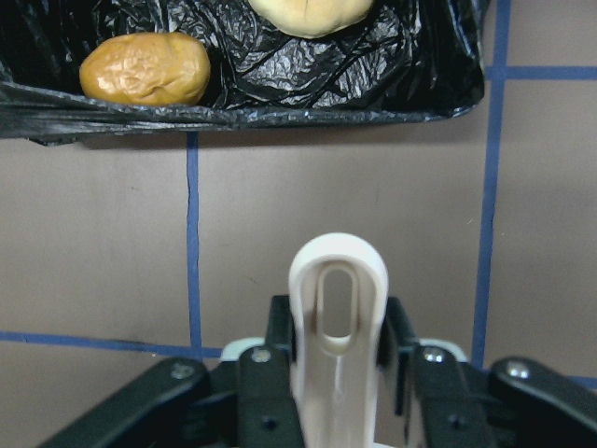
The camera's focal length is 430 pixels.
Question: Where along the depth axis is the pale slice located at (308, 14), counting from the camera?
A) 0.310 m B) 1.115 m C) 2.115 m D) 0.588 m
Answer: A

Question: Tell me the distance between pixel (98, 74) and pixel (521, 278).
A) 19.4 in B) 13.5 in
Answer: B

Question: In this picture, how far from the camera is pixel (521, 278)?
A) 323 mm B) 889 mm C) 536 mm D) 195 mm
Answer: A

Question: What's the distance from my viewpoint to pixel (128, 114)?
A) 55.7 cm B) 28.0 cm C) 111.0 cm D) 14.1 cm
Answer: B

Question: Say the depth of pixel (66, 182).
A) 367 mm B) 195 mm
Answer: A

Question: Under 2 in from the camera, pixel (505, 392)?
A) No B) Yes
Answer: A

